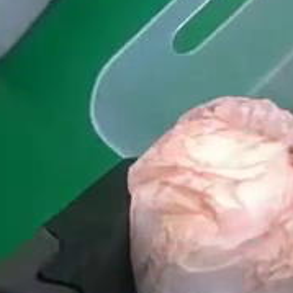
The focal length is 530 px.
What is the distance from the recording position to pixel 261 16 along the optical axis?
0.735ft

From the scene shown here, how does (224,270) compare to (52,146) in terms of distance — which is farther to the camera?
(52,146)

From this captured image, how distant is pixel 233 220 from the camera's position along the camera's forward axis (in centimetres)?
8.1

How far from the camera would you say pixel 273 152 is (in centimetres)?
8.8

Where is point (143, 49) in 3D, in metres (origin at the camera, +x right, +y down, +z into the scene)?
(-0.001, -0.037, 0.202)

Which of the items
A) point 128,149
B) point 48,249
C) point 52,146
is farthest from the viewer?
point 52,146

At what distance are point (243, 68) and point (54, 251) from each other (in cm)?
18.8

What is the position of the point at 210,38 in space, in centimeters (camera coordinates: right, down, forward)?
(2.7, -4.5, 21.8)

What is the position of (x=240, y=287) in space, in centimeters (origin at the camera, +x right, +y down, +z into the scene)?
(1.4, 2.0, 8.0)

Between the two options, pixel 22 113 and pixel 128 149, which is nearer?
pixel 128 149

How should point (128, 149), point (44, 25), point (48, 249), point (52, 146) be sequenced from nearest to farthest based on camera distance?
point (48, 249), point (128, 149), point (52, 146), point (44, 25)

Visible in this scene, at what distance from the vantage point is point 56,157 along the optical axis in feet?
1.013

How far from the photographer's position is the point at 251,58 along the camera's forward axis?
241mm

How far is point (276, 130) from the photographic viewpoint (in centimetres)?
9.4

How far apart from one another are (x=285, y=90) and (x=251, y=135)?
6.67 inches

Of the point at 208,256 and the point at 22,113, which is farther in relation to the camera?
the point at 22,113

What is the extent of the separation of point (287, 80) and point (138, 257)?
188mm

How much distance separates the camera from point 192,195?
0.278 feet

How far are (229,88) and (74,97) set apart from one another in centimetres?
10.5

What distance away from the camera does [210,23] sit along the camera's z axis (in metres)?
0.226

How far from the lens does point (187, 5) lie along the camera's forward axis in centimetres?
19.6

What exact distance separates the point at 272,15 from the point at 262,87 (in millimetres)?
41
